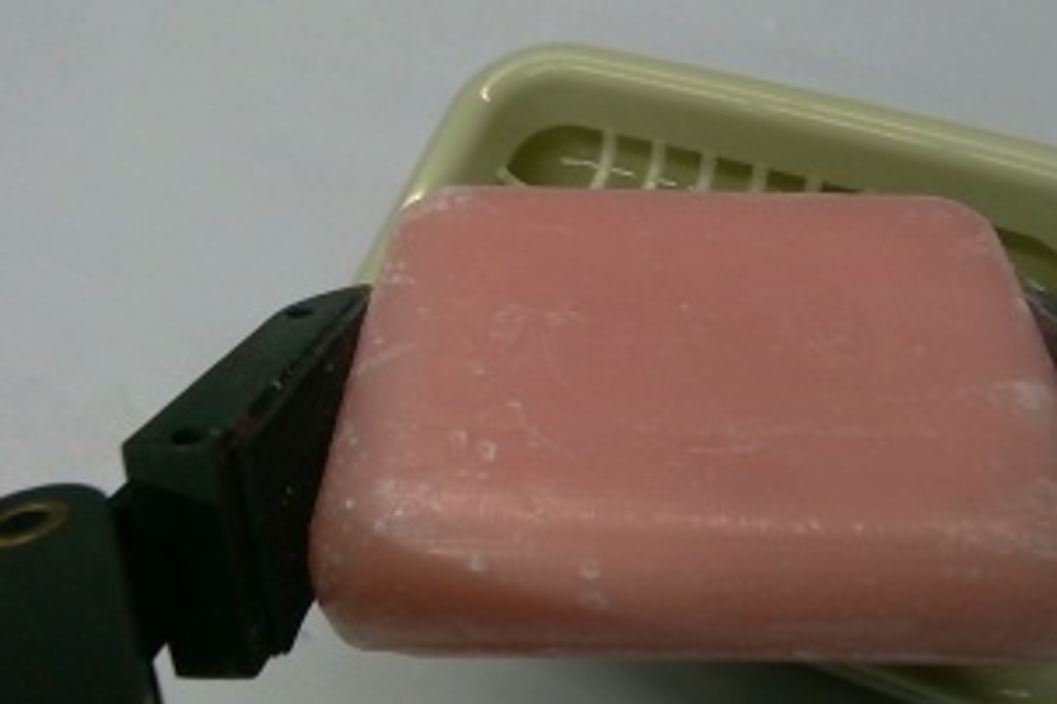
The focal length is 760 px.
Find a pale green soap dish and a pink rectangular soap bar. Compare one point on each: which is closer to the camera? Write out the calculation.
Pale green soap dish: at (579, 117), depth: about 14.5 cm
Pink rectangular soap bar: at (712, 446), depth: about 6.7 cm
Depths: 6.7 < 14.5
Answer: pink rectangular soap bar
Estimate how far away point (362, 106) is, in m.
0.18
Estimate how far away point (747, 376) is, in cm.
7.2
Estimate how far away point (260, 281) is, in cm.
16.4
